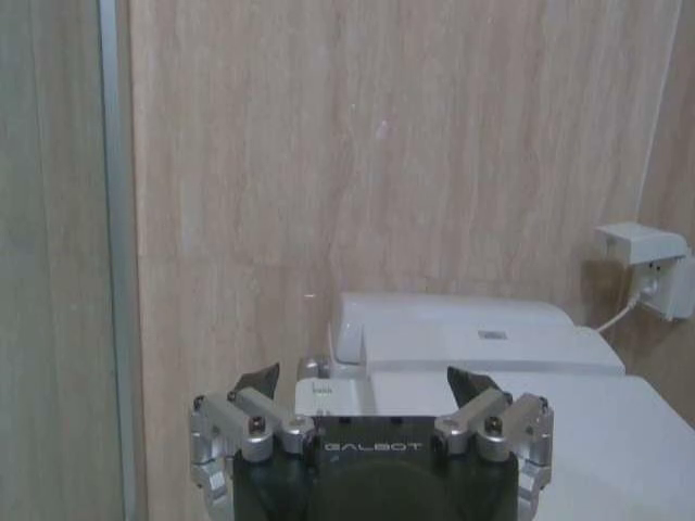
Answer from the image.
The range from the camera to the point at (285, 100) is 63.8 centimeters.
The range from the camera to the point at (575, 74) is 69.8 centimeters.
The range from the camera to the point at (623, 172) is 73.7 centimeters.
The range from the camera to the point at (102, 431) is 61.2 centimeters.
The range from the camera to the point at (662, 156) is 71.9 centimeters.
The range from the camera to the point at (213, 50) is 61.6 centimeters.
